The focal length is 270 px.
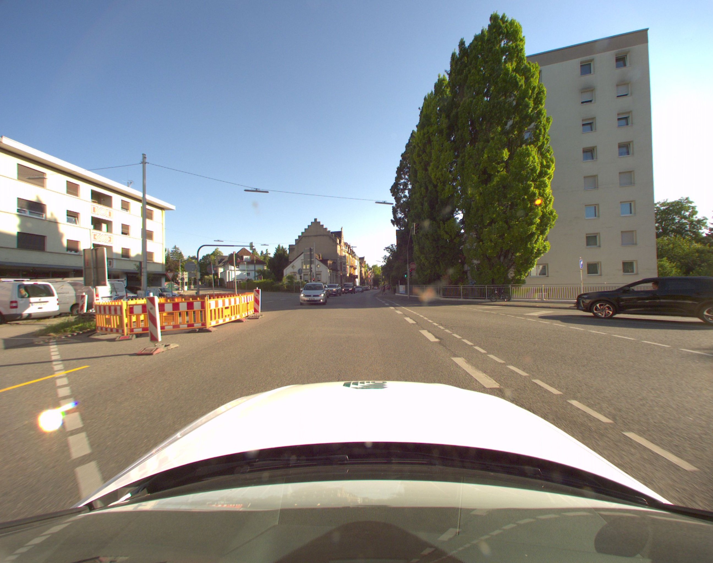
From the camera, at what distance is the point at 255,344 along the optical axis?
6584 millimetres

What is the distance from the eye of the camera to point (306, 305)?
17428 mm

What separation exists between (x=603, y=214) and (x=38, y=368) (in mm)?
36323

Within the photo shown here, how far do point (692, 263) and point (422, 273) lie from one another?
5962cm

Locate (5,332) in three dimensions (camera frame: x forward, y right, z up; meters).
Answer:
(9.55, -12.75, -1.85)

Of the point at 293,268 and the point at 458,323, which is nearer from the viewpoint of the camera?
the point at 458,323

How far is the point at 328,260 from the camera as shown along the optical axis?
211 feet

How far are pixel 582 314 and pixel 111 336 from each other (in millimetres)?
18459

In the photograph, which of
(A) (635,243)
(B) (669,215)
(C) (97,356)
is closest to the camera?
(C) (97,356)

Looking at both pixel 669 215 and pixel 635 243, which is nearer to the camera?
pixel 635 243

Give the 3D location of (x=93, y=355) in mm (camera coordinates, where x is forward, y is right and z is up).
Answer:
(6165, -6184, -1729)

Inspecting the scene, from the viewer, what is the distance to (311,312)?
1356 centimetres

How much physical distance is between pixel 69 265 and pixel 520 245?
39627 millimetres

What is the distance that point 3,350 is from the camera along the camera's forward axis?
737 cm

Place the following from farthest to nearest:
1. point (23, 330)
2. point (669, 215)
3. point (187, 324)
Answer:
1. point (669, 215)
2. point (23, 330)
3. point (187, 324)

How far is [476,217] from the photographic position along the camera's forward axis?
20798 millimetres

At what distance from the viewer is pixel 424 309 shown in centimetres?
1420

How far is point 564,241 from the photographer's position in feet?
85.6

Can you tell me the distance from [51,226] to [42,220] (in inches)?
28.2

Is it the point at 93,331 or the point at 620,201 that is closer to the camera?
the point at 93,331

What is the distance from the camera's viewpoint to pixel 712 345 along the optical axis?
557cm

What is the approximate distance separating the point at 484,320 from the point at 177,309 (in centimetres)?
1046

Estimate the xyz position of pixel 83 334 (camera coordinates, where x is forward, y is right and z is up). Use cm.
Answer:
(945, -984, -191)
